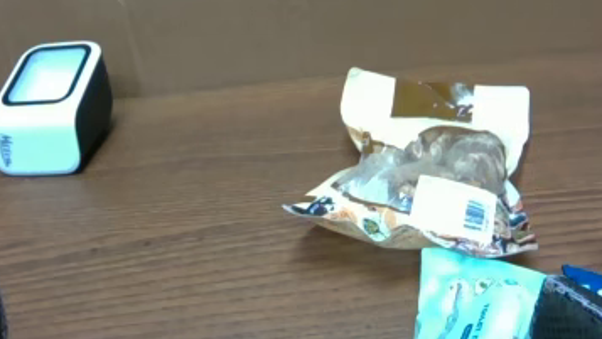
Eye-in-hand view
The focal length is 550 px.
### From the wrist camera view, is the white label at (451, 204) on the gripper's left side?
No

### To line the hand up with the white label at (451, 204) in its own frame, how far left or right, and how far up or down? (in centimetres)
11.7 centimetres right, 13.1 centimetres down

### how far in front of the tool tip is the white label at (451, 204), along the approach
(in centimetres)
21.8 centimetres

